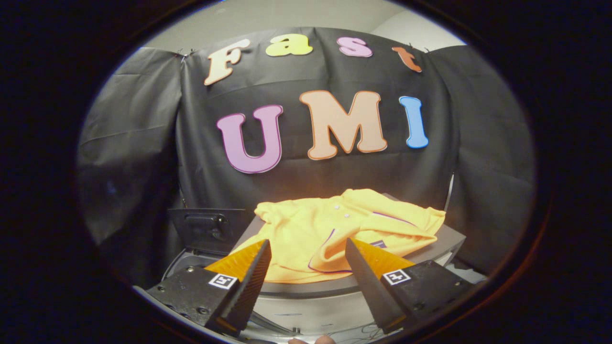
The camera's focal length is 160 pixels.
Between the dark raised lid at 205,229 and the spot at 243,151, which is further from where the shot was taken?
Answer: The spot at 243,151.
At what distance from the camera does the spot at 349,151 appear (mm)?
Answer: 576 mm.
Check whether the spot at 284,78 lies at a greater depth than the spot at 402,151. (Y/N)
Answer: N.
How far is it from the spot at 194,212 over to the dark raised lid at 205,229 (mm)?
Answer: 72 mm.
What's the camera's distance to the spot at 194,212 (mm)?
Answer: 383 mm.
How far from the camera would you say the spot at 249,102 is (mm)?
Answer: 529 mm.
